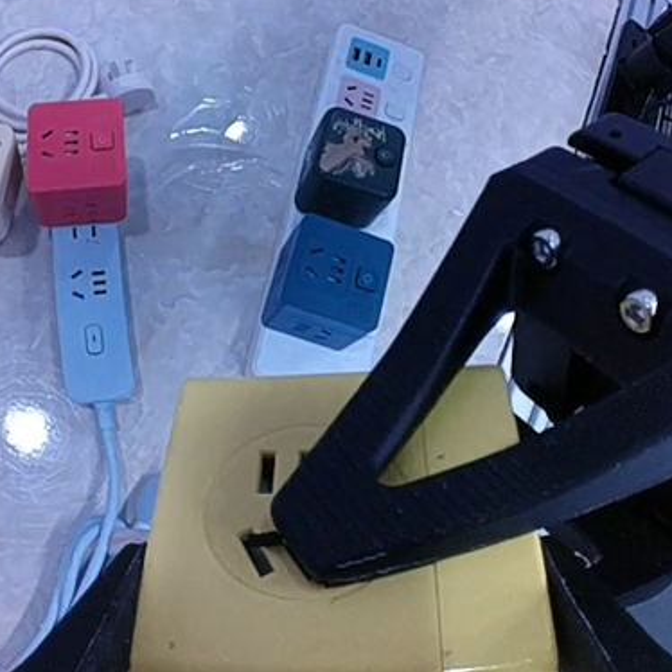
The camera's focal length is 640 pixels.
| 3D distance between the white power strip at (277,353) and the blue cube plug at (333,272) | 7.4 cm |
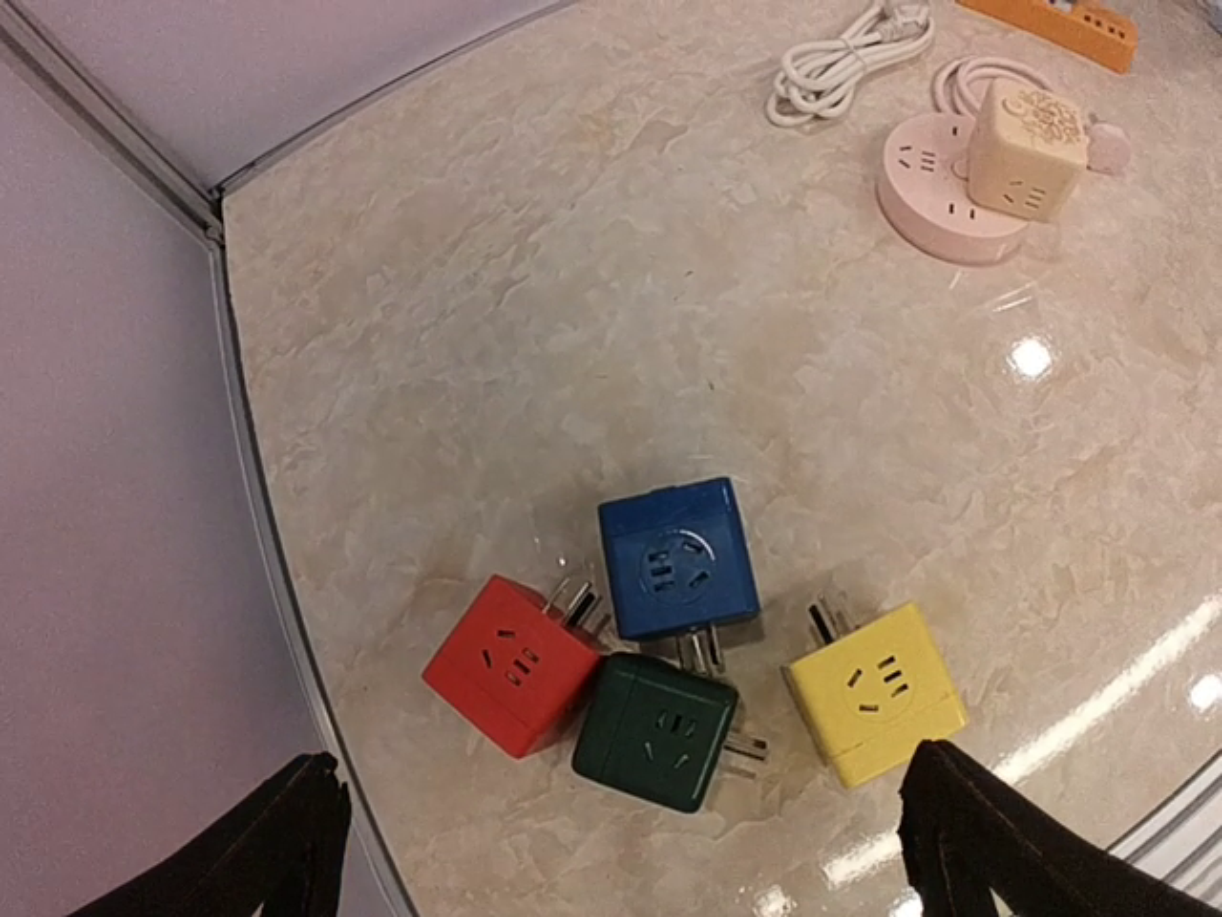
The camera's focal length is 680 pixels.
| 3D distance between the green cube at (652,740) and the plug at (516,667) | 6.4 cm |
